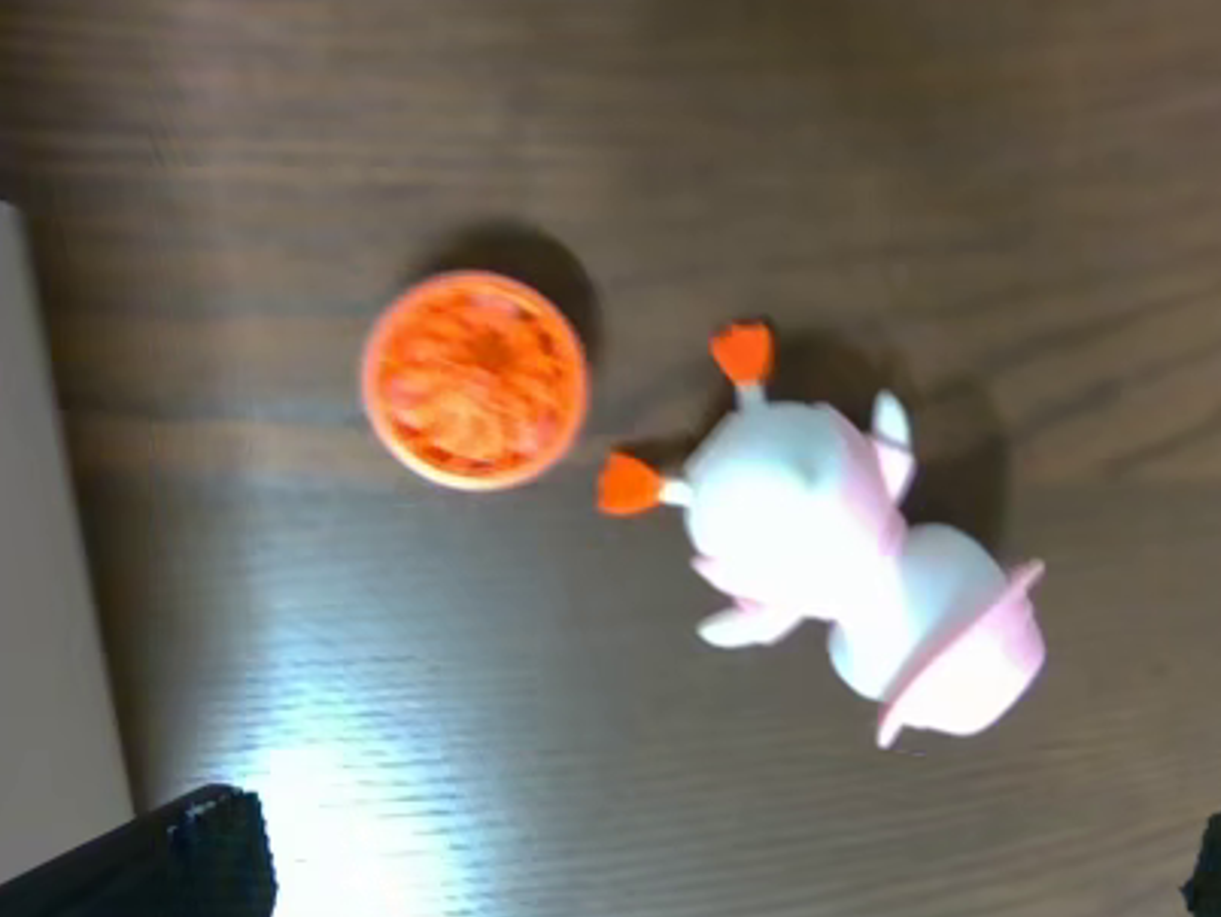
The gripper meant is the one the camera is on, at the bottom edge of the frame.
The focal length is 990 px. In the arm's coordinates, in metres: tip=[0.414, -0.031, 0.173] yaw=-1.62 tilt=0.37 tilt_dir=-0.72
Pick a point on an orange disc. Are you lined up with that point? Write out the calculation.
Orange disc: at (472, 365)
Going straight down, the gripper lands at: (568, 551)
Offset right in the image ~ -0.024 m
Offset up in the image ~ 0.050 m
Image right, in the arm's axes = (cos(yaw), sin(yaw)) = (cos(-1.62), sin(-1.62)) = (-0.049, -0.999)
Image up, in the arm's axes = (-sin(yaw), cos(yaw)) = (0.999, -0.049)
Move = offset right * image right + offset up * image up = -0.024 * (-0.049, -0.999) + 0.050 * (0.999, -0.049) = (0.051, 0.022) m
Goal = tip + move = (0.414, -0.031) + (0.051, 0.022) = (0.465, -0.009) m
Distance to move = sqrt(0.051**2 + 0.022**2) = 0.056 m
Lined up (within 0.02 m)? 0.056 >= 0.02, so no
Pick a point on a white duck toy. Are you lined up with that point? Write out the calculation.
White duck toy: at (788, 490)
Going straight down, the gripper lands at: (568, 551)
Offset right in the image ~ 0.048 m
Offset up in the image ~ 0.021 m
Image right, in the arm's axes = (cos(yaw), sin(yaw)) = (cos(-1.62), sin(-1.62)) = (-0.049, -0.999)
Image up, in the arm's axes = (-sin(yaw), cos(yaw)) = (0.999, -0.049)
Move = offset right * image right + offset up * image up = 0.048 * (-0.049, -0.999) + 0.021 * (0.999, -0.049) = (0.019, -0.049) m
Goal = tip + move = (0.414, -0.031) + (0.019, -0.049) = (0.433, -0.080) m
Distance to move = sqrt(0.019**2 + (-0.049)**2) = 0.053 m
Lined up (within 0.02 m)? 0.053 >= 0.02, so no
